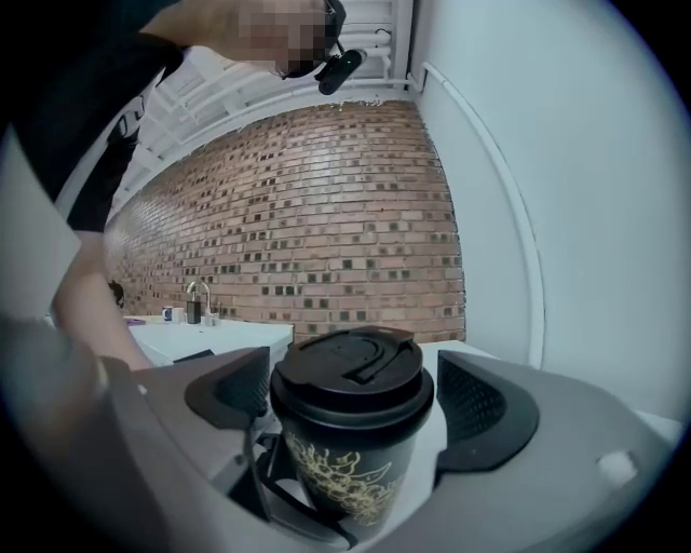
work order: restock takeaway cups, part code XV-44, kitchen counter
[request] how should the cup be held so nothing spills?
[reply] upright, with a gentle grip around its sides
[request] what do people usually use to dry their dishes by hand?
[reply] a tea towel
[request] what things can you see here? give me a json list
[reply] ["lidded cup", "gripper jaws", "brick wall", "white counter", "tap", "bottle", "person's arm", "white pipes"]
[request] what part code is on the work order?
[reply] XV-44
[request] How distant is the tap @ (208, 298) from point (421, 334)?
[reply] 116.4 centimetres.
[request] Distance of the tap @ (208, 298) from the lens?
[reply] 77.6 centimetres.
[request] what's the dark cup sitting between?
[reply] the two gripper jaws
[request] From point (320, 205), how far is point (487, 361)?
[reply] 88.0 centimetres.
